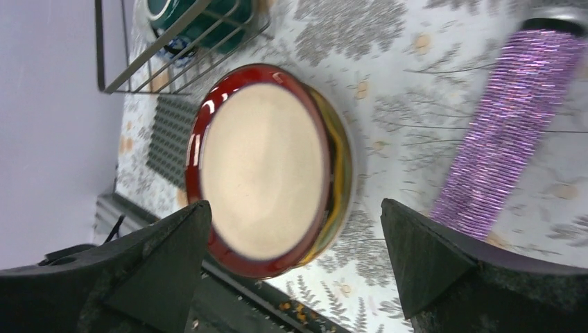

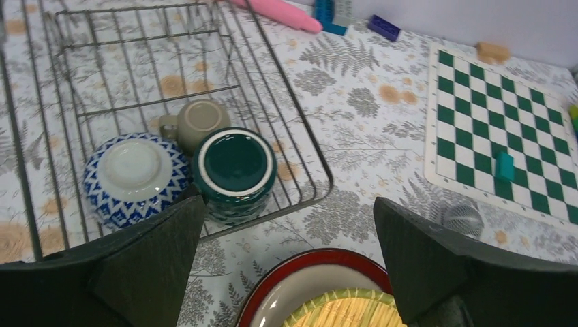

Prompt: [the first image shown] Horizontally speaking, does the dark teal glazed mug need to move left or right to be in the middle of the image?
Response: right

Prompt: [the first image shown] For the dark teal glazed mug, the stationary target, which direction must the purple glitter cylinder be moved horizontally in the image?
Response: left

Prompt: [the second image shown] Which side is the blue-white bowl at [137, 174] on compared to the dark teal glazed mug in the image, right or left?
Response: left

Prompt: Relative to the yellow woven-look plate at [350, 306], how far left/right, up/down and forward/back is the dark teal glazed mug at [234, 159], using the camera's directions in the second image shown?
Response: 0.111 metres to the left; 0.141 metres up; 0.001 metres forward

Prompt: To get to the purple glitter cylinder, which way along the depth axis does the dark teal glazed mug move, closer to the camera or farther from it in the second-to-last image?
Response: closer

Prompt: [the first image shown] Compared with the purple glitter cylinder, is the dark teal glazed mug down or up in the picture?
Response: up

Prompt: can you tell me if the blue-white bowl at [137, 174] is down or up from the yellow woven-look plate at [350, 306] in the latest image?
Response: up

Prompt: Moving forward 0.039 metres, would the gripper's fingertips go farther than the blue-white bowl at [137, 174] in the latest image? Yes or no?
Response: no

